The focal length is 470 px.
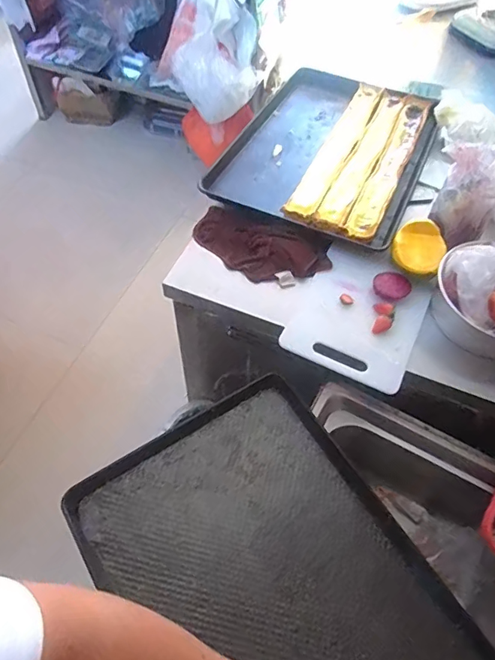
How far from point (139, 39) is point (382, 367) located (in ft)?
6.864

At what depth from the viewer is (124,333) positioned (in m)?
1.673

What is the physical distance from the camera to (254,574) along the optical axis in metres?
0.675

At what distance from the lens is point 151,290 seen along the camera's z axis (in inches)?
69.42

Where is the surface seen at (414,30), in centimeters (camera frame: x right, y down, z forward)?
(65.3, -116.9, 183.1)

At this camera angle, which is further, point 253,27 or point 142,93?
point 142,93

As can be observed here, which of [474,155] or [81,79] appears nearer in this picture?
[474,155]

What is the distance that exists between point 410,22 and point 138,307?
4.957 feet

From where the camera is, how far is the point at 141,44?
7.152 ft

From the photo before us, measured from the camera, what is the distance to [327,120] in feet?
3.741

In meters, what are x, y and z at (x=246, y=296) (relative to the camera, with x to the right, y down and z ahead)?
(-0.003, -0.062, 0.859)

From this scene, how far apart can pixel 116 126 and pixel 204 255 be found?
6.077 ft

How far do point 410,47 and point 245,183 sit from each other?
138.2 centimetres

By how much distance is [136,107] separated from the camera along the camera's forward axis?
2.344m

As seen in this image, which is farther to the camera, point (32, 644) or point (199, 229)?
point (199, 229)

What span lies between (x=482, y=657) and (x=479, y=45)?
5.175ft

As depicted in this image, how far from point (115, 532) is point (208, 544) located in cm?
13.5

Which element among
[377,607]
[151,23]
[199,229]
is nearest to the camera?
[377,607]

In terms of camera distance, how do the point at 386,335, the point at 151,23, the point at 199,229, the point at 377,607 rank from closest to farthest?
the point at 377,607, the point at 386,335, the point at 199,229, the point at 151,23

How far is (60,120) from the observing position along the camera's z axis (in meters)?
2.359

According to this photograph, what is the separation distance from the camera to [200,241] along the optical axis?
0.913 metres

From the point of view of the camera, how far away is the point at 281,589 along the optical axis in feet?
2.194

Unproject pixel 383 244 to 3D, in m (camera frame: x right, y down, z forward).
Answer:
(0.263, -0.165, 0.905)
